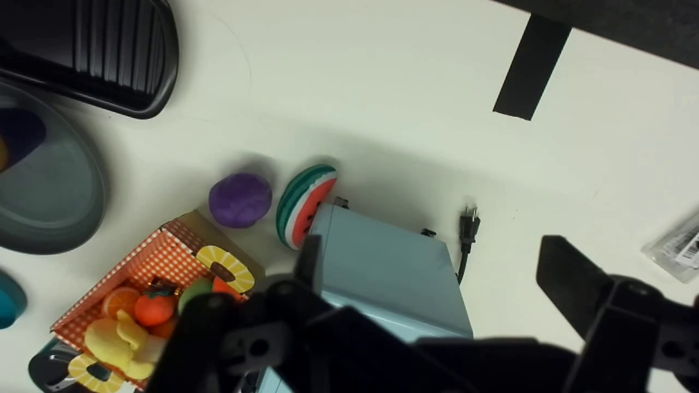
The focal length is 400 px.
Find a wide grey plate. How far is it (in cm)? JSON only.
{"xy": [48, 191], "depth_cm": 56.5}
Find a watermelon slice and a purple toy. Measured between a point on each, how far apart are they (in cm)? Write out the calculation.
Watermelon slice: at (306, 205), depth ~ 51.4 cm
Purple toy: at (240, 200), depth ~ 49.8 cm
Difference in the image plane ~ 8.1 cm
Depth difference = 51.4 - 49.8 = 1.6 cm
Total distance = sqrt(difference in the image plane**2 + depth difference**2) = sqrt(8.1**2 + 1.6**2) = 8.3 cm
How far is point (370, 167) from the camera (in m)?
0.538
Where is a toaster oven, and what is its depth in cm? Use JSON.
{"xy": [387, 261], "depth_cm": 45.2}
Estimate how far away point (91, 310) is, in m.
0.595
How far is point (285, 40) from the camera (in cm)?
47.1
